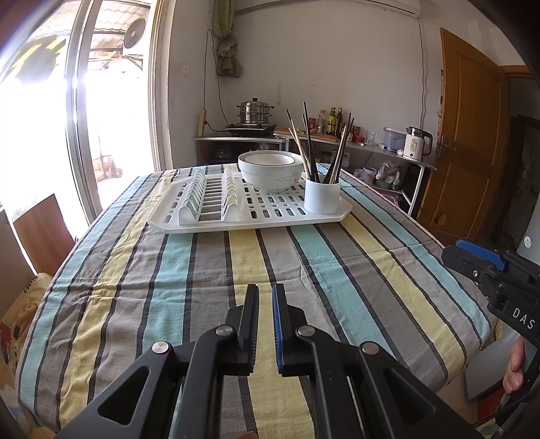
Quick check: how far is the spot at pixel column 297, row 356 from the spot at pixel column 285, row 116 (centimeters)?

about 193.1cm

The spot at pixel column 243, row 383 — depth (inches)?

about 5.7in

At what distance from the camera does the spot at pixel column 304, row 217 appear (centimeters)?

about 37.0cm

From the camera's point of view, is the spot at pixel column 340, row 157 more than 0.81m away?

no

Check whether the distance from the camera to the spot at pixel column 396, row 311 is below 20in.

yes

